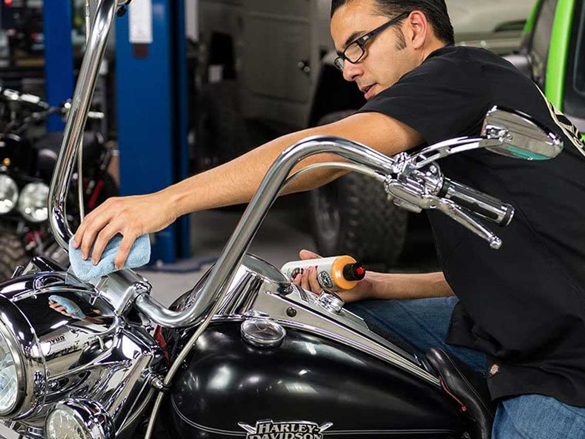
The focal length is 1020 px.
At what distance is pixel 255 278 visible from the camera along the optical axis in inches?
70.1

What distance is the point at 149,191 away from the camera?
5984mm

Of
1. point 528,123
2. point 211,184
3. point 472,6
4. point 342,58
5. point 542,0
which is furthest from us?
point 472,6

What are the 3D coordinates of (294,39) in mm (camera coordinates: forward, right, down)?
(6397, 14, -1116)

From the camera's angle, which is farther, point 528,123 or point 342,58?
point 342,58

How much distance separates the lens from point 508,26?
6024mm

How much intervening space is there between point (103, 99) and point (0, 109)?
264 cm

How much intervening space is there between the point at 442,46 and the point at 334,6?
0.24 metres

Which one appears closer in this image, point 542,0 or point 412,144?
point 412,144

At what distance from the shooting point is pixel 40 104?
16.8 ft

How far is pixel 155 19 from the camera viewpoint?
5831mm

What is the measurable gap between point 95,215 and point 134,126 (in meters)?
4.39

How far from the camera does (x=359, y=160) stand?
1.49m

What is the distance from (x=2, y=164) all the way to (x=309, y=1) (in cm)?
222

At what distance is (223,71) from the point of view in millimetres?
7526

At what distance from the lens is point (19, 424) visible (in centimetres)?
166

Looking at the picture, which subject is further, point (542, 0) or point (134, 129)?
point (134, 129)

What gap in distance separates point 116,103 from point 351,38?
13.6 ft

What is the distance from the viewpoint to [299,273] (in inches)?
87.0

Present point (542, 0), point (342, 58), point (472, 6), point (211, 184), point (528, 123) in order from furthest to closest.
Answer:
point (472, 6) → point (542, 0) → point (342, 58) → point (211, 184) → point (528, 123)

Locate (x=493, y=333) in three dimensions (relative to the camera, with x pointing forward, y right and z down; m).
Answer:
(1.86, 0.36, 0.21)

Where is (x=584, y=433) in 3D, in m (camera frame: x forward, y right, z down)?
(1.79, 0.51, 0.37)

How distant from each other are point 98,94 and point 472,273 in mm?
6254
